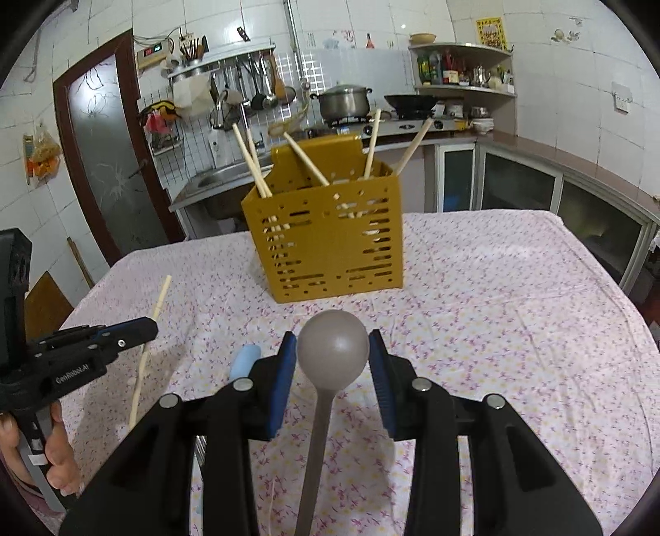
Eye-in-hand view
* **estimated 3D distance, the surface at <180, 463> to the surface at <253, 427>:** 2.7 centimeters.
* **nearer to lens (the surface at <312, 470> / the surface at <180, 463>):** The surface at <180, 463>.
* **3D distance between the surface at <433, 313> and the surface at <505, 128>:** 191.1 centimeters.
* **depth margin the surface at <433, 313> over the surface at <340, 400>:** 5.6 centimeters.
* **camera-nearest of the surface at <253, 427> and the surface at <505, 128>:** The surface at <253, 427>.
